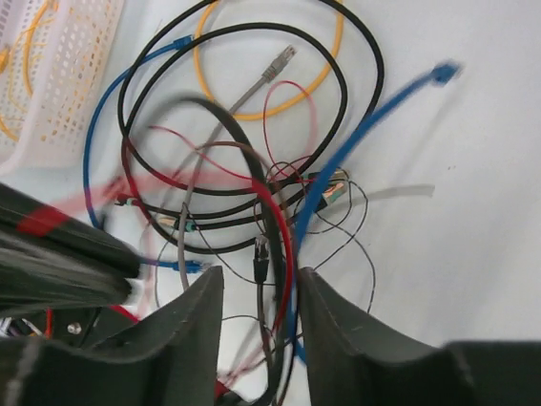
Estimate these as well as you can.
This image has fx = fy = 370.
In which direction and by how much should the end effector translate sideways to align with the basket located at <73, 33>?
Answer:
Left: 20.2 centimetres.
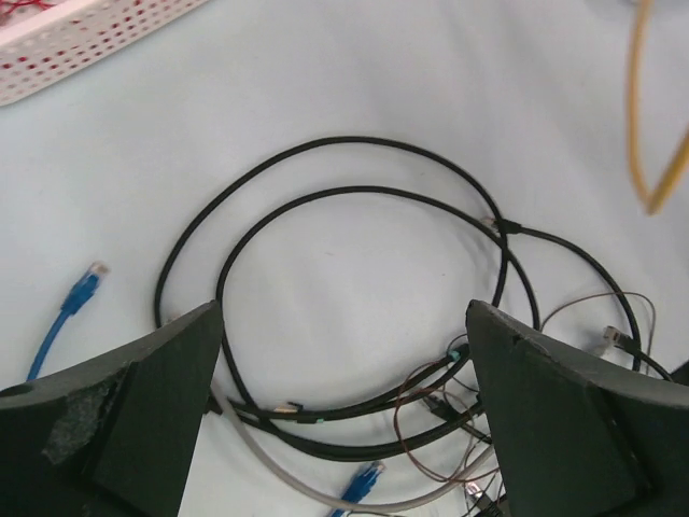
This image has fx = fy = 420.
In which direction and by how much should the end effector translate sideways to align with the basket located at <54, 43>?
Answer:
Left: 21.1 centimetres.
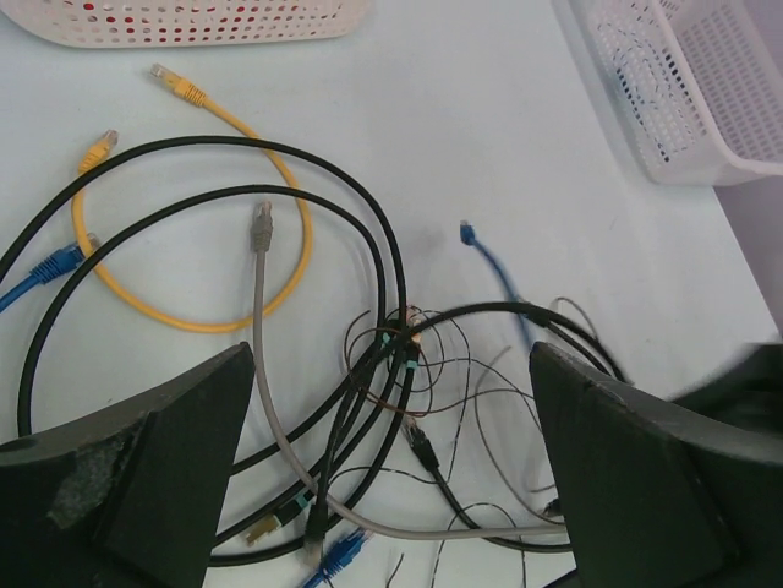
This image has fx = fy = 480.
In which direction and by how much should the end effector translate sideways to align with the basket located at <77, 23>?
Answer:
Left: 21.6 centimetres.
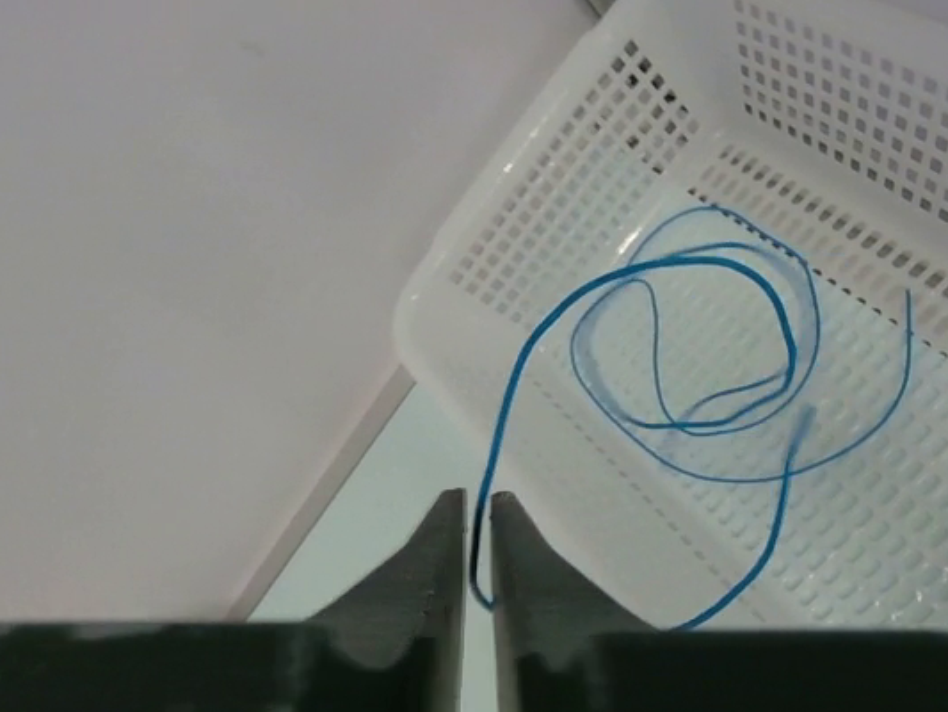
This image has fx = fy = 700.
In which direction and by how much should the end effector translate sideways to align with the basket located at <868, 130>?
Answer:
Right: 18.5 centimetres.
